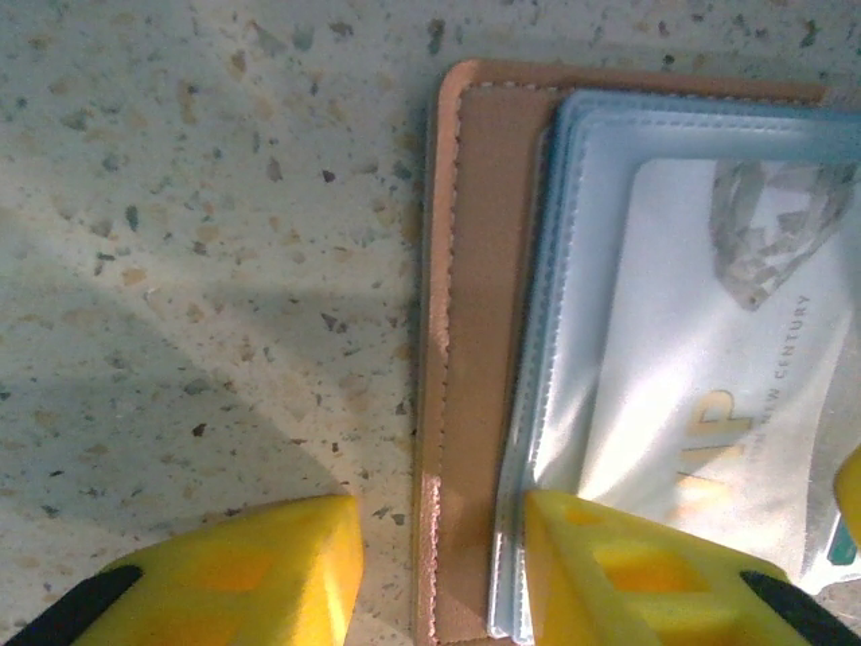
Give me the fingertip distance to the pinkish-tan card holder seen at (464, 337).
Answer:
Roughly 0.034 metres.
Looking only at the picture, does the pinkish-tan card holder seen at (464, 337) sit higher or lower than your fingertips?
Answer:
Higher.
